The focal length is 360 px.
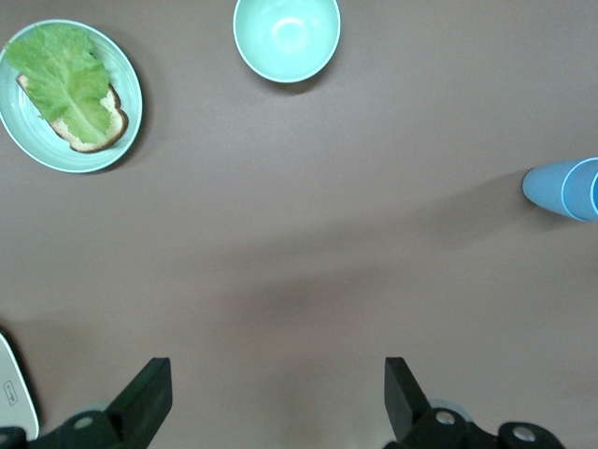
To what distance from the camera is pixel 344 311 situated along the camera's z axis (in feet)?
1.888

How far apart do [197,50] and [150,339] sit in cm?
44.5

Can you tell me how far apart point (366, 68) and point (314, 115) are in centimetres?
9.6

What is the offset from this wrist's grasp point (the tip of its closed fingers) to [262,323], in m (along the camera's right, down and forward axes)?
(-0.053, 0.089, 0.415)

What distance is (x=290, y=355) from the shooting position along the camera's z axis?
1.939 feet

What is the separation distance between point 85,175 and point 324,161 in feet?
1.161

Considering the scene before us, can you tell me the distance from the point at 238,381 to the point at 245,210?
0.944 feet

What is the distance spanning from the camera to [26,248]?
1.816 ft

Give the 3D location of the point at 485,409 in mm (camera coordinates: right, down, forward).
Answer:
(312, 307, 611)

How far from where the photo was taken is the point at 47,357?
0.591 meters

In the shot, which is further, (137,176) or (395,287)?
(395,287)

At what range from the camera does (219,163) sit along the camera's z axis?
1.735ft

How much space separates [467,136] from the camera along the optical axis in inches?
20.55

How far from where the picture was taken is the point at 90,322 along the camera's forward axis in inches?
22.77

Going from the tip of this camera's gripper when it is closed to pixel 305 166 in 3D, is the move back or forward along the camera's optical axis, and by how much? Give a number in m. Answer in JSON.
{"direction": "forward", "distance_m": 0.366}

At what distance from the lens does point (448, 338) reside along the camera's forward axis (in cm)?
58.5

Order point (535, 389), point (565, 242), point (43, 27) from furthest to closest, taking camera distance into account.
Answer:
point (535, 389), point (565, 242), point (43, 27)

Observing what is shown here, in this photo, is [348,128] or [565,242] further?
[565,242]

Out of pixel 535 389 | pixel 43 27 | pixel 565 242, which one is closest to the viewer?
pixel 43 27

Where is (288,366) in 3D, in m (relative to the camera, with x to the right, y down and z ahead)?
(-0.022, 0.226, 0.594)

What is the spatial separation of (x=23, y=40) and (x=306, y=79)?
37.4 centimetres

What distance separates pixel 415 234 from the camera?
1.808 ft

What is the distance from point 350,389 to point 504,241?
342 mm

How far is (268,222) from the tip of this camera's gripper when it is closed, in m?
0.391

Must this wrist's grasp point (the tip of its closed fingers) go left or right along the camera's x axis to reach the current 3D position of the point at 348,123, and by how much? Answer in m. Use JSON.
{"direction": "right", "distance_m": 0.078}

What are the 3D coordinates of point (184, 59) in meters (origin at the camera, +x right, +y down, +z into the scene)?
(-0.163, -0.235, 0.500)

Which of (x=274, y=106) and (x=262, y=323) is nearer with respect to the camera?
(x=274, y=106)
